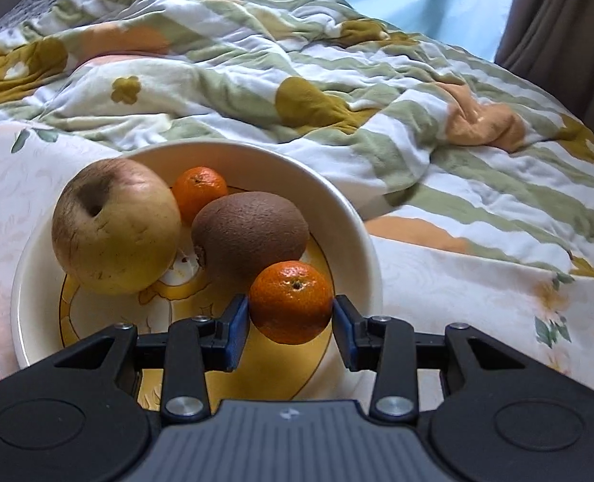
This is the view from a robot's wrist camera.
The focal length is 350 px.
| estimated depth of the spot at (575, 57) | 77.5 centimetres |
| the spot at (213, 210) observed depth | 17.5 centimetres |
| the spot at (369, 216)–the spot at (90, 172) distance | 36.6 centimetres |
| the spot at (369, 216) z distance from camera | 46.4 centimetres |
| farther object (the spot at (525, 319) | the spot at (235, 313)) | the spot at (525, 319) |
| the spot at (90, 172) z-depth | 15.6 centimetres |
